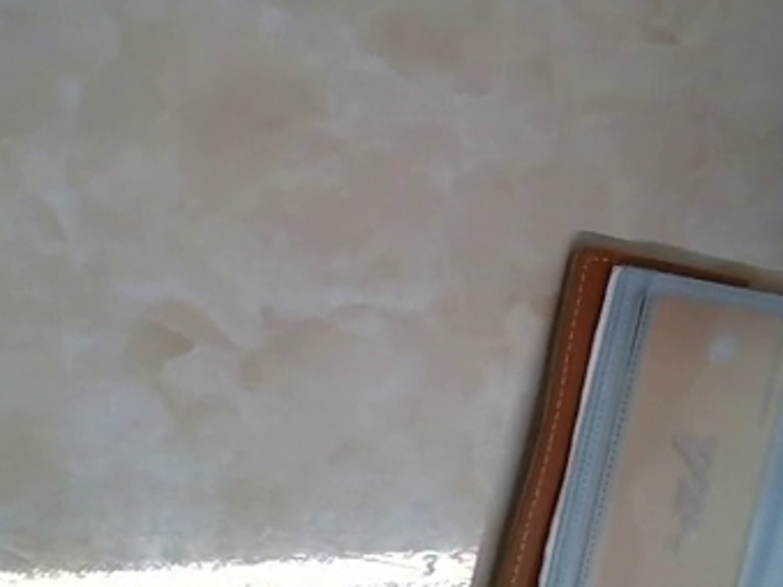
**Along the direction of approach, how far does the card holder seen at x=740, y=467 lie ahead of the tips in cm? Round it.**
Approximately 13 cm.

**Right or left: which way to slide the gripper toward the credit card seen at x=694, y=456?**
Right, I think.

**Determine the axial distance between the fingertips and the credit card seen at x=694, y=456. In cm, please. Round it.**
Looks like 12 cm.

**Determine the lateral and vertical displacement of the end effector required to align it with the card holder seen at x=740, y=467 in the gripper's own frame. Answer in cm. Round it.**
You'd move 9 cm right and 10 cm down.

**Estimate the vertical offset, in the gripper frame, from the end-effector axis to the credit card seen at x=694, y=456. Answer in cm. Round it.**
Move the gripper 9 cm down.

